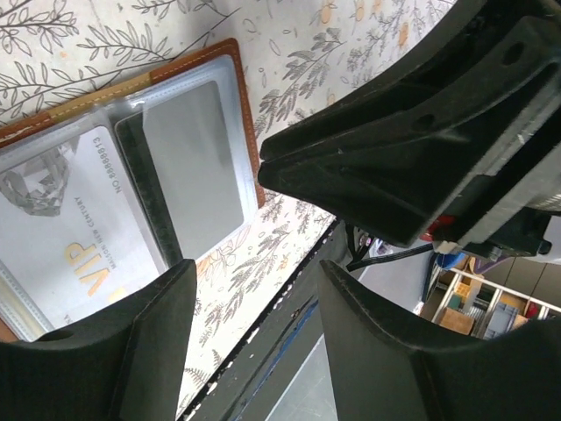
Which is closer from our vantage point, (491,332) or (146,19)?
(146,19)

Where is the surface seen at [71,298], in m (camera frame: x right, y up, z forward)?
(-0.085, -0.036, 0.148)

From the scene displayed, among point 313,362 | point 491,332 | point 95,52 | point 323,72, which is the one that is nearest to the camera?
point 95,52

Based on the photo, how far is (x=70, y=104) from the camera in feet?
0.446

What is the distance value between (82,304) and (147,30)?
0.386 feet

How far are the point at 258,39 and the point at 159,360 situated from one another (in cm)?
17.5

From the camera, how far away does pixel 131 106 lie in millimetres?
147

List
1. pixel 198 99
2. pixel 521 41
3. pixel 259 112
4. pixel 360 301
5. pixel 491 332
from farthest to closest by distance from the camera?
pixel 491 332, pixel 259 112, pixel 198 99, pixel 521 41, pixel 360 301

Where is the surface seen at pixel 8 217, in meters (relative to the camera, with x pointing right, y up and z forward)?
(-0.090, -0.002, 0.120)

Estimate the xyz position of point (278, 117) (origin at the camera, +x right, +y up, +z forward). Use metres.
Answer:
(-0.002, 0.059, 0.242)

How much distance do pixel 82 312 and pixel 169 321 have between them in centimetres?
7.5

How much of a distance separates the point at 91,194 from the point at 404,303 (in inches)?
26.34

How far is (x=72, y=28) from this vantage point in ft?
0.429

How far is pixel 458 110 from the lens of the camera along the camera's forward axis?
0.429ft

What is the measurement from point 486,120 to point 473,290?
4.561 metres

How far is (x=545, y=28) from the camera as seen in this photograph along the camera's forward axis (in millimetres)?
117

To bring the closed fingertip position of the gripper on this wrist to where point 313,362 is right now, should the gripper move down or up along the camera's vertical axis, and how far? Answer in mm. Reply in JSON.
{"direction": "down", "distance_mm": 150}

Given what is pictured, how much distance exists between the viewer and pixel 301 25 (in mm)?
233

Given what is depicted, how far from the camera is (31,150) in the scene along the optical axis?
0.121m

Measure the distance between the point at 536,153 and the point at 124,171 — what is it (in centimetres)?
15.5

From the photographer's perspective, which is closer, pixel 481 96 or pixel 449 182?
pixel 481 96

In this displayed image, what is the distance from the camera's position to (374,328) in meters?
0.080

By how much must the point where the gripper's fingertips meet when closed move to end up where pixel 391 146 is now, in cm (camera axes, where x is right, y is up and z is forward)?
(5.2, 4.5, 0.0)

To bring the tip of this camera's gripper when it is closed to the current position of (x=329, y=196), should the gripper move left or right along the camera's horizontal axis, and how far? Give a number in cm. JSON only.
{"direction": "right", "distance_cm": 3.2}

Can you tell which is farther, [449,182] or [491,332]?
[491,332]

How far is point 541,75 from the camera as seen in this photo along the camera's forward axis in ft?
0.382

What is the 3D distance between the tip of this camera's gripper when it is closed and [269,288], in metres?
0.158
